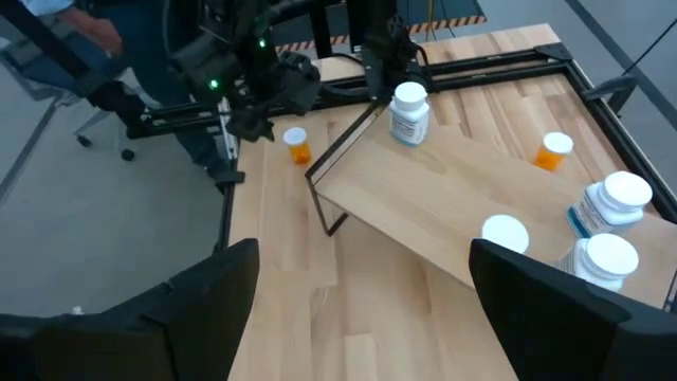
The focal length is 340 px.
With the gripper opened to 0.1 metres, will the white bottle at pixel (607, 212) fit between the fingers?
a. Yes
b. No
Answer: a
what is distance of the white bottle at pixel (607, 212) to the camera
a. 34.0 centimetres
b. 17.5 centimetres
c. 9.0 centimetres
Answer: a
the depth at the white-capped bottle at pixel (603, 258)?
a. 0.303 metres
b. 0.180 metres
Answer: a
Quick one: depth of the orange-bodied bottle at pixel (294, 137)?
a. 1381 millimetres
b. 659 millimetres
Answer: b
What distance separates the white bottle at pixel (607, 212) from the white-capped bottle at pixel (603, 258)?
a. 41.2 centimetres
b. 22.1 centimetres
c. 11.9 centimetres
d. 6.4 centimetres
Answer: d
